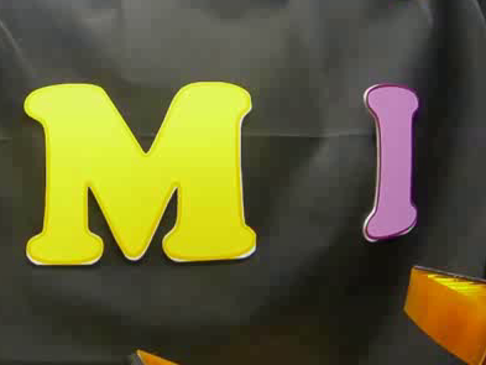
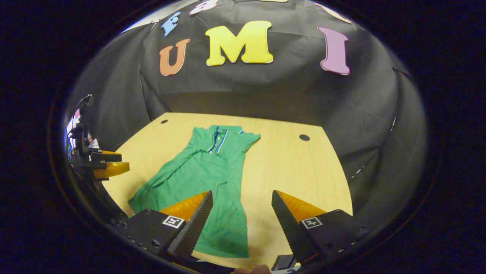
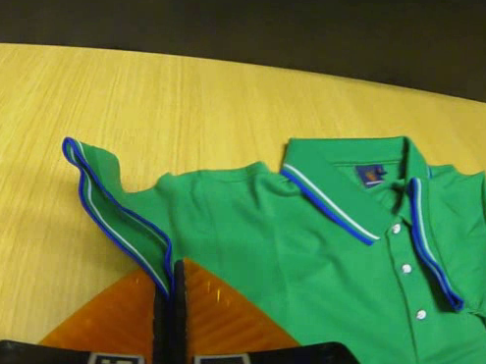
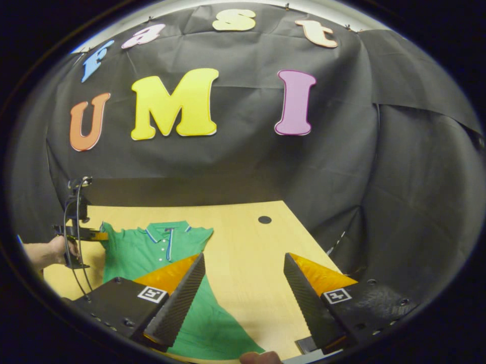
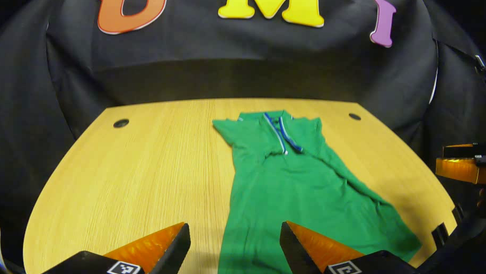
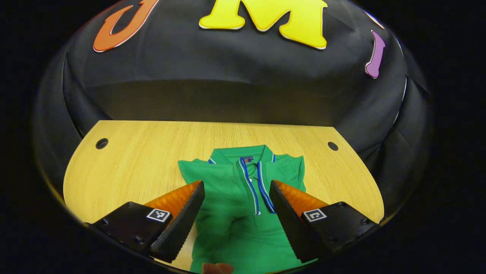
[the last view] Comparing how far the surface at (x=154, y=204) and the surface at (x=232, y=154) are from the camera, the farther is the surface at (x=232, y=154).
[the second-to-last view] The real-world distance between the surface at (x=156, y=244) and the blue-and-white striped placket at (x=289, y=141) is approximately 34 cm.
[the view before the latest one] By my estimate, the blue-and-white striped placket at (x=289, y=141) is 37 cm from the camera.
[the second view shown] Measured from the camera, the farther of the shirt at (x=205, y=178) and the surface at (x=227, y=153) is the surface at (x=227, y=153).
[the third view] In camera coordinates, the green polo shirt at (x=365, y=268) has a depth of 23 cm.
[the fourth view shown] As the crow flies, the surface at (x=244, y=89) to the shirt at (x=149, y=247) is 69 cm.
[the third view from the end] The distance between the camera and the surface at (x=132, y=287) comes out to 6 cm.
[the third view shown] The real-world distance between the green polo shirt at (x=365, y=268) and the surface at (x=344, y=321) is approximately 5 cm.
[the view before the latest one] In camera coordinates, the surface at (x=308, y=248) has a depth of 8 cm.
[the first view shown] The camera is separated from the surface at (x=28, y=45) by 47 cm.
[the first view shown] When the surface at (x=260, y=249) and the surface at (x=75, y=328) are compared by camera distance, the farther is the surface at (x=260, y=249).
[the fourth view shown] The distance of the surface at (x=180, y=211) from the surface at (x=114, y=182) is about 35 cm.
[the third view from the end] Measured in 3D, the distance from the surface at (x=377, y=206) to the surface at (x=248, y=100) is 73 cm.
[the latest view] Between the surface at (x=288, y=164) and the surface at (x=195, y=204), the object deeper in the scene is the surface at (x=288, y=164).
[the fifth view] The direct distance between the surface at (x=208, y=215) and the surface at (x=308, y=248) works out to 18 cm.
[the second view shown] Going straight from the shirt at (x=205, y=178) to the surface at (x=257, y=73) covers 53 cm.
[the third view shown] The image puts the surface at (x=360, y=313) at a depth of 22 cm.
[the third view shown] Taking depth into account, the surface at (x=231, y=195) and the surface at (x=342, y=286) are 12 cm apart.
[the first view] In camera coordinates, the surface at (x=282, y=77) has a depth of 64 cm.
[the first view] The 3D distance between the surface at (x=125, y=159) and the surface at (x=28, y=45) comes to 23 cm.
